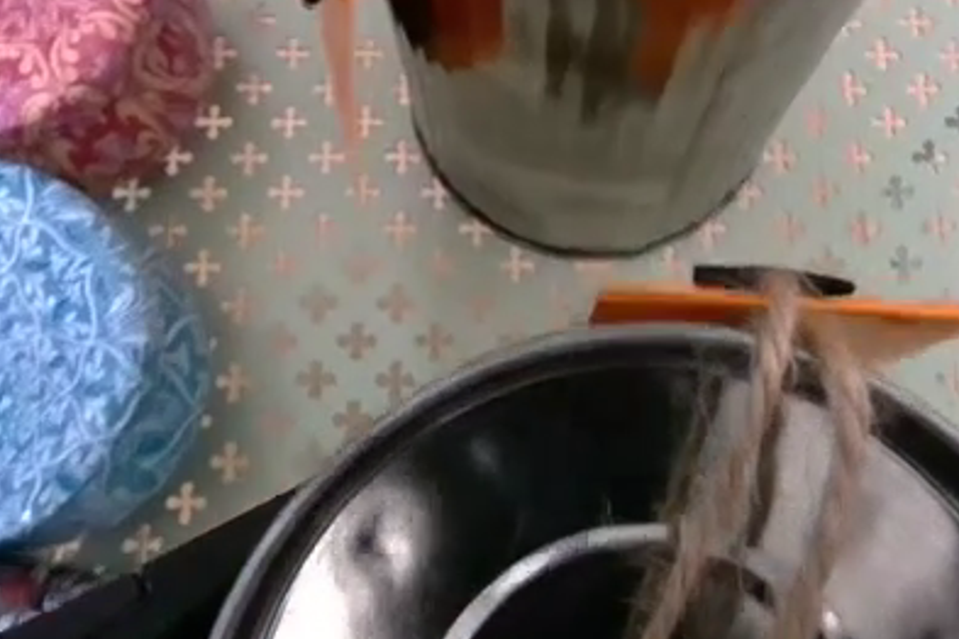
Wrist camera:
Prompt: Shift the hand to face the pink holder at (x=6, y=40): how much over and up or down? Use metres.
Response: You point straight at the pink holder after moving 0.097 m to the left and 0.063 m up.

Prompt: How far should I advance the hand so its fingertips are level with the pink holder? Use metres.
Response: The along-axis distance from the fingertips to the pink holder works out to 0.042 m.

